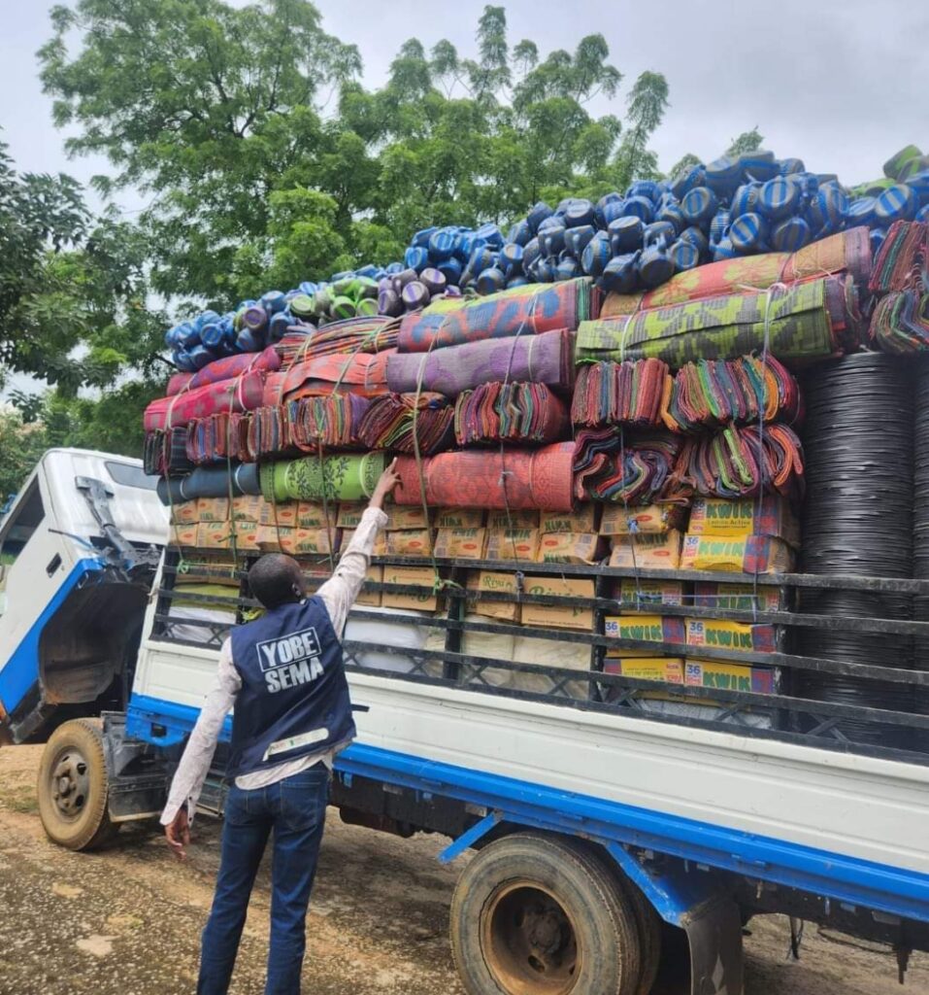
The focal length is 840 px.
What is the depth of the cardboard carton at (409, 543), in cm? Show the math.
Edges: (386, 544), (431, 542)
Physical size: about 20.7 cm
Size in pixels = sqrt((431 - 386)^2 + (544 - 542)^2) = 45 px
Distance from the camera = focal length * physical size / size in pixels = 840 * 20.7 / 45 = 386.4 cm
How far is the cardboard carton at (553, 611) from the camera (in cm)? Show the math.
Edges: (520, 609), (593, 609)
Physical size: about 29.1 cm
Size in pixels = 593 - 520 = 73 px
Distance from the camera = focal length * physical size / size in pixels = 840 * 29.1 / 73 = 334.8 cm
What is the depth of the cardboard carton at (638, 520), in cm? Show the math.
Edges: (600, 521), (685, 518)
Physical size: about 32.9 cm
Size in pixels = sqrt((685 - 600)^2 + (521 - 518)^2) = 85 px
Distance from the camera = focal length * physical size / size in pixels = 840 * 32.9 / 85 = 325.1 cm
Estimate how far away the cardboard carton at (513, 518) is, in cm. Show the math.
Edges: (486, 519), (539, 519)
Physical size: about 22.4 cm
Size in pixels = 539 - 486 = 53 px
Distance from the camera = focal length * physical size / size in pixels = 840 * 22.4 / 53 = 355.0 cm
